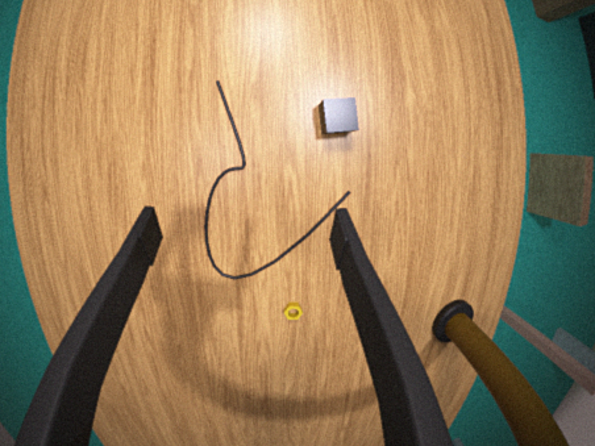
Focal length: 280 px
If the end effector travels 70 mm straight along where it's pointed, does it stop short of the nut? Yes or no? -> Yes
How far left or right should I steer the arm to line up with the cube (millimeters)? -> With respect to the gripper tips, the lateral displacement of the cube is 104 mm right.
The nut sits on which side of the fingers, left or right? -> The nut is positioned to the gripper's right.
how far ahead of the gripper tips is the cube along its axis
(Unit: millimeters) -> The forward distance from the fingertips along the tool axis to the cube is 230 mm.
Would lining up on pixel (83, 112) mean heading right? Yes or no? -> No
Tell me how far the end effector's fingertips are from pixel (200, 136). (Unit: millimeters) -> Measured from the fingertips, pixel (200, 136) is 283 mm away.
